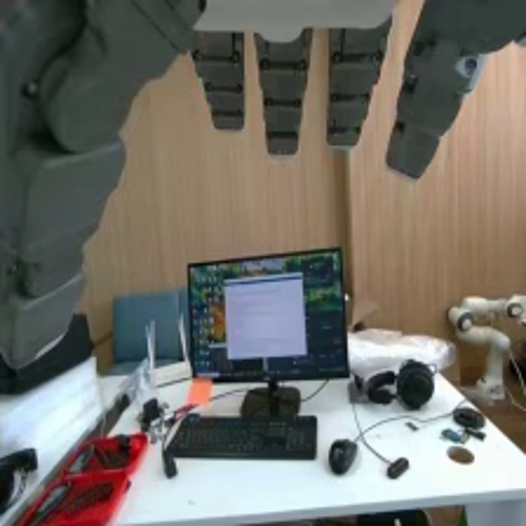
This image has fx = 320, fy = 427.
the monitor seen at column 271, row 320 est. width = 20.7 inches
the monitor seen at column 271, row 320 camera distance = 42.9 inches
